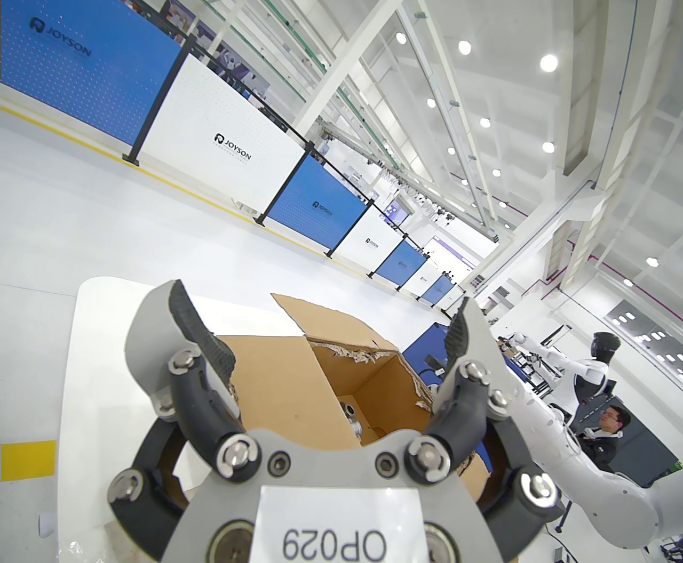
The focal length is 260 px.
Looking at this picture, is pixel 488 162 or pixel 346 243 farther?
pixel 488 162

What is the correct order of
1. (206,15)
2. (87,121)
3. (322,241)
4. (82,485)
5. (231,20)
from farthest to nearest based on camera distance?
(206,15), (231,20), (322,241), (87,121), (82,485)

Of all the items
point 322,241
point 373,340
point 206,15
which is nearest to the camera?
point 373,340

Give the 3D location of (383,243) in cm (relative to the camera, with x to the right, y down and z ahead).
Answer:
(96.9, -82.6, 482.7)

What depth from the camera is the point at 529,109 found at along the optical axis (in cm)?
536.1

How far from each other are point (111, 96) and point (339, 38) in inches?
285.68

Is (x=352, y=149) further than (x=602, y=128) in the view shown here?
Yes

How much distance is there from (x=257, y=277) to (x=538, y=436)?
2.00m

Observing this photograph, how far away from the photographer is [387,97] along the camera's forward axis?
731.5 centimetres

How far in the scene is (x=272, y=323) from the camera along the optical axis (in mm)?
615

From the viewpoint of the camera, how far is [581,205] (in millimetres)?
5922

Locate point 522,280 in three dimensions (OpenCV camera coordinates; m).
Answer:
(7.391, -0.276, 9.672)

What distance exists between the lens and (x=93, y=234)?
127.8cm

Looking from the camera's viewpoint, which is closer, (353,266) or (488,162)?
(353,266)

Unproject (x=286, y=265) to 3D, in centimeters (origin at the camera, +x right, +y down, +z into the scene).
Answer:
(-49.0, -24.4, 278.1)

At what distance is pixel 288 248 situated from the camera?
3.23 metres

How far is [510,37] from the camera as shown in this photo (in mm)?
4165

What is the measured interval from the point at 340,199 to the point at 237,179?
4.669 ft

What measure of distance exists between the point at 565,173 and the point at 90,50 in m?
9.00

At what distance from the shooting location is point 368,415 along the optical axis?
57.5cm

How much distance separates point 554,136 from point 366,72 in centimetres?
497.4

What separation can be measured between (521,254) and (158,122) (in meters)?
7.88

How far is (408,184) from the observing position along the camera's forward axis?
8.51 metres
